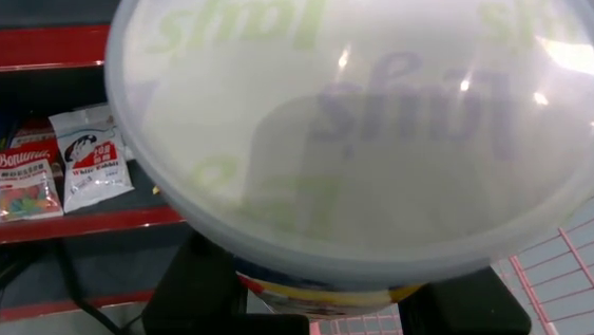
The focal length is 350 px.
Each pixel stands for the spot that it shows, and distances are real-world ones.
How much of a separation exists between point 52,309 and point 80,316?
0.258 feet

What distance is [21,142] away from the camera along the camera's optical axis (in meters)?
0.742

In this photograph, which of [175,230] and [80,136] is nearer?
[80,136]

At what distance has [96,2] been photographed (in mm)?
376

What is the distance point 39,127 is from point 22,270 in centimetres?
50.4

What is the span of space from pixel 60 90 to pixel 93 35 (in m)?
0.543

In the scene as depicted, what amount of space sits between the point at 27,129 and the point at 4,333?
640mm

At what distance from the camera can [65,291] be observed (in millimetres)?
984

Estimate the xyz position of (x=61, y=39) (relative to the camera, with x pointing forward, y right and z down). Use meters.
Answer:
(0.351, -0.245, -0.133)

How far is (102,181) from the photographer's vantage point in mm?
701

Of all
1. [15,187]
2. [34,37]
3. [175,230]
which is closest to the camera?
[34,37]

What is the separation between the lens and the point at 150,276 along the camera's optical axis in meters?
1.014

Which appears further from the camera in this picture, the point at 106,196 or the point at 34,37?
the point at 106,196

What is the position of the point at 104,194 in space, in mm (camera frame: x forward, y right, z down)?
(699, -395, 57)

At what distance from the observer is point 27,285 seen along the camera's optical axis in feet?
3.231

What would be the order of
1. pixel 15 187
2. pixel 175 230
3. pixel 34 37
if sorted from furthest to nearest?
pixel 175 230 > pixel 15 187 > pixel 34 37

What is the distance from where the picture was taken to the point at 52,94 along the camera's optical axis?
784 mm

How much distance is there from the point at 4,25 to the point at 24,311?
3.169ft

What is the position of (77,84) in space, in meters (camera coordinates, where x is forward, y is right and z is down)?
(0.775, -0.502, -0.190)

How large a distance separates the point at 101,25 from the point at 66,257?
3.064ft

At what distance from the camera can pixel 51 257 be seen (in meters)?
1.021

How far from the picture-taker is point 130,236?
1059 mm
